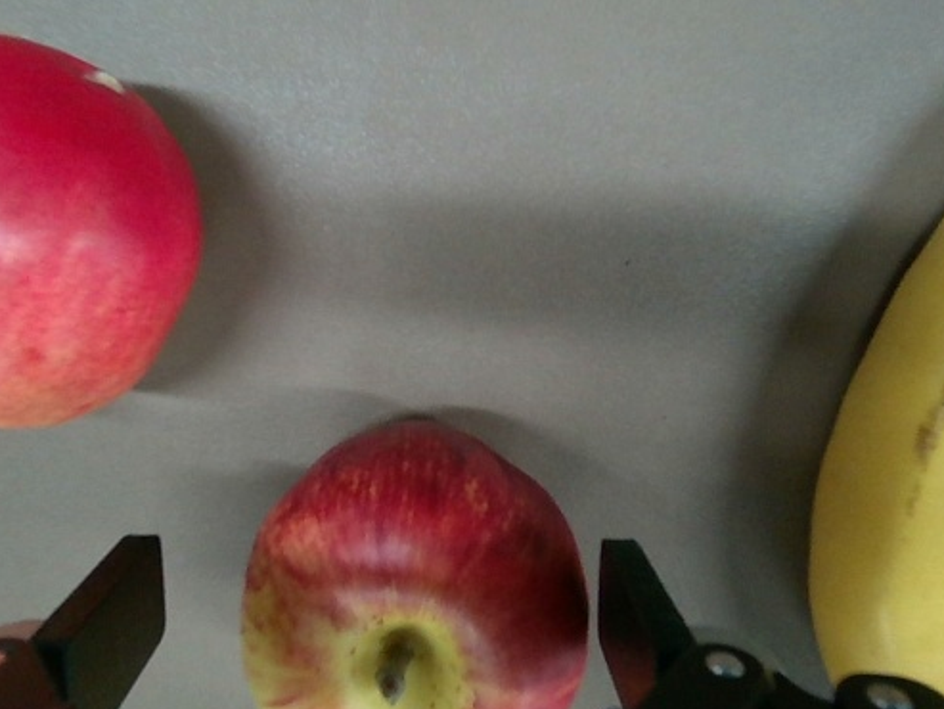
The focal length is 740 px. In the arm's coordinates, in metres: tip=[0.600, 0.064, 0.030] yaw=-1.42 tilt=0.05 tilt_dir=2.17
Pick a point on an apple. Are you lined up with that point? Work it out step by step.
Apple: at (412, 598)
Going straight down, the gripper lands at: (380, 580)
Gap right in the picture: about 0.010 m
Gap up in the picture: about 0.010 m (measured in the arm's xy plane; from this camera angle, the point appears below the landing spot)
Picture right, in the arm's axes = (cos(yaw), sin(yaw)) = (cos(-1.42), sin(-1.42)) = (0.150, -0.989)
Picture up, in the arm's axes = (-sin(yaw), cos(yaw)) = (0.989, 0.150)
Move = gap right * picture right + gap up * picture up = 0.010 * (0.150, -0.989) + 0.010 * (0.989, 0.150) = (0.011, -0.008) m
Target = tip + move = (0.600, 0.064) + (0.011, -0.008) = (0.611, 0.056) m
Length of the move = sqrt(0.011^2 + (-0.008)^2) = 0.014 m
Lined up (within 0.02 m)? 0.014 < 0.02, so yes
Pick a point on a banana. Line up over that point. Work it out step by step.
Banana: at (931, 485)
Going straight down, the gripper lands at: (380, 580)
Gap right in the picture: about 0.117 m
Gap up in the picture: about 0.022 m
Picture right, in the arm's axes = (cos(yaw), sin(yaw)) = (cos(-1.42), sin(-1.42)) = (0.150, -0.989)
Picture up, in the arm's axes = (-sin(yaw), cos(yaw)) = (0.989, 0.150)
Move = gap right * picture right + gap up * picture up = 0.117 * (0.150, -0.989) + 0.022 * (0.989, 0.150) = (0.039, -0.112) m
Target = tip + move = (0.600, 0.064) + (0.039, -0.112) = (0.639, -0.048) m
Length of the move = sqrt(0.039^2 + (-0.112)^2) = 0.119 m
Already lined up (within 0.02 m)? 0.119 >= 0.02, so no
